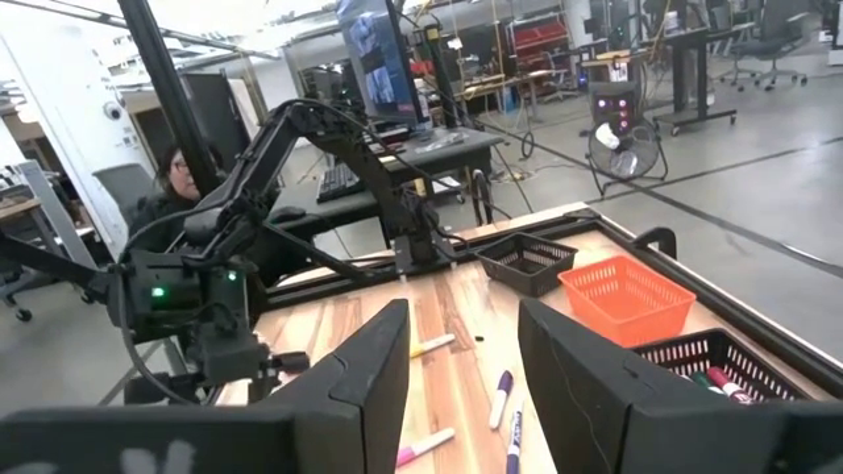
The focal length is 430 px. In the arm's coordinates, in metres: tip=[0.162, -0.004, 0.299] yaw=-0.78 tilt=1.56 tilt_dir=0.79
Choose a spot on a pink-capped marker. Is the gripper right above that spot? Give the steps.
Pink-capped marker: pixel (428, 445)
Where the gripper would land: below the image
Error right in the image ≈ -0.062 m
Error up in the image ≈ 0.261 m
Image right, in the arm's axes = (cos(yaw), sin(yaw)) = (cos(-0.78), sin(-0.78)) = (0.711, -0.703)
Image up, in the arm's axes = (-sin(yaw), cos(yaw)) = (0.703, 0.711)
Move = error right × image right + error up × image up = -0.062 × (0.711, -0.703) + 0.261 × (0.703, 0.711) = (0.139, 0.229) m
Target = tip + move = (0.162, -0.004) + (0.139, 0.229) = (0.301, 0.225) m
Length of the move = √(0.139² + 0.229²) = 0.268 m
Lined up (within 0.02 m)? 0.268 ≥ 0.02, so no
